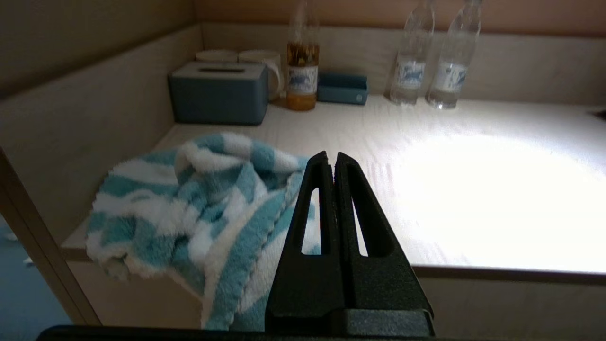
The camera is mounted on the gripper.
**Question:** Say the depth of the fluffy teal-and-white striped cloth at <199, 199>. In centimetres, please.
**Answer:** The depth is 32.9 centimetres.

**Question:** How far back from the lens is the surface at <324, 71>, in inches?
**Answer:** Approximately 28.8 inches.

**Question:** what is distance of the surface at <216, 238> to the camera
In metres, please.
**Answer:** 0.306 metres, roughly.

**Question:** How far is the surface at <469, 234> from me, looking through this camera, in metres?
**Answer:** Maybe 0.360 metres.

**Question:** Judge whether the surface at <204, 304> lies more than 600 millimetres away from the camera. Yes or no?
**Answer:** no

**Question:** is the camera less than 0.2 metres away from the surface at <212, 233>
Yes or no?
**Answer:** no

